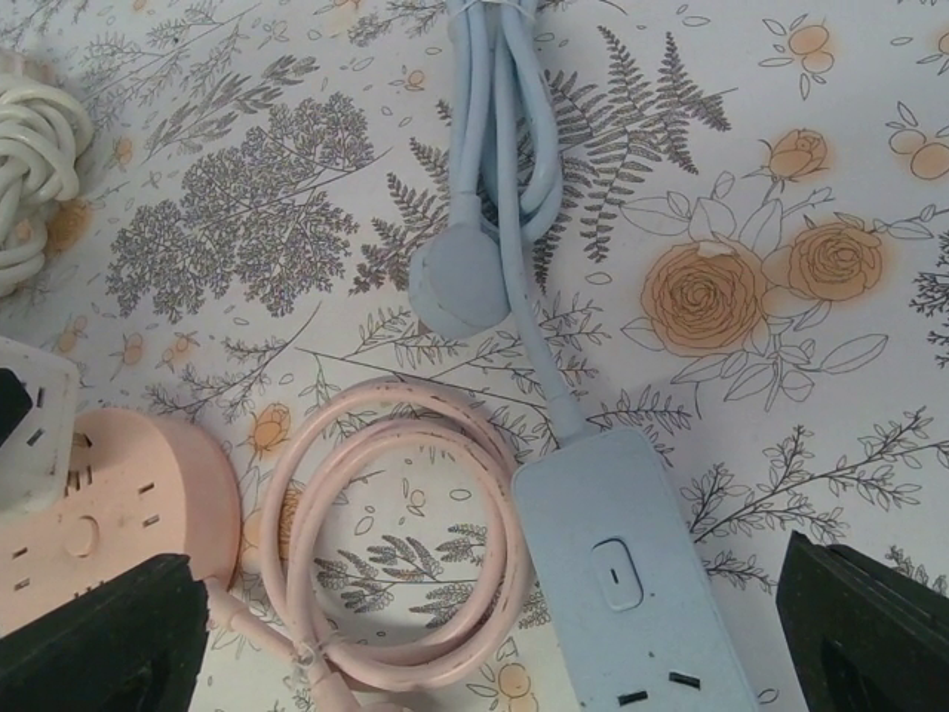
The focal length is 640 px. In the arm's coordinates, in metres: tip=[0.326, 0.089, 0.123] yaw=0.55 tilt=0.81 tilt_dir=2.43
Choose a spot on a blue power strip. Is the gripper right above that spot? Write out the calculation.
Blue power strip: at (617, 579)
Spot straight below the gripper: (608, 580)
Offset right in the picture ≈ 0.003 m
Offset up in the picture ≈ 0.001 m
Picture right, in the arm's axes = (cos(yaw), sin(yaw)) = (cos(0.55), sin(0.55)) = (0.853, 0.523)
Picture up, in the arm's axes = (-sin(yaw), cos(yaw)) = (-0.523, 0.853)
Move = offset right * picture right + offset up * picture up = 0.003 * (0.853, 0.523) + 0.001 * (-0.523, 0.853) = (0.002, 0.002) m
New position = tip + move = (0.326, 0.089) + (0.002, 0.002) = (0.328, 0.091) m
Distance to move = sqrt(0.002^2 + 0.002^2) = 0.003 m
Lined up (within 0.02 m)? 0.003 < 0.02, so yes
